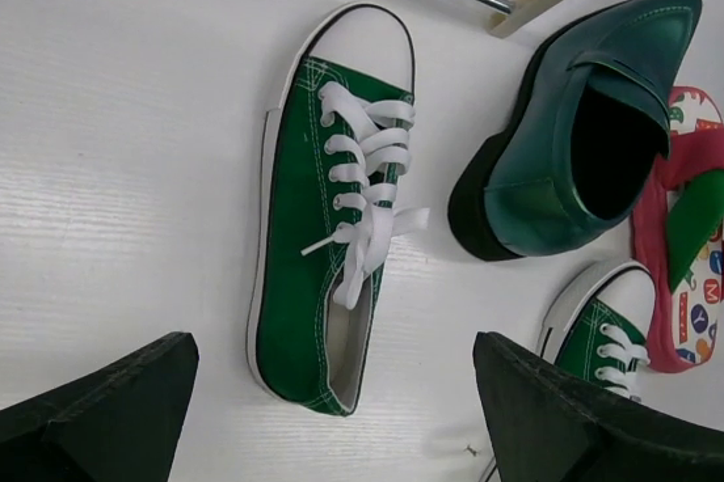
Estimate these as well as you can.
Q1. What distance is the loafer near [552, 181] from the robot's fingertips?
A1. Around 0.22 metres.

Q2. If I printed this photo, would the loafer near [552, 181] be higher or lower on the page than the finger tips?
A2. Higher.

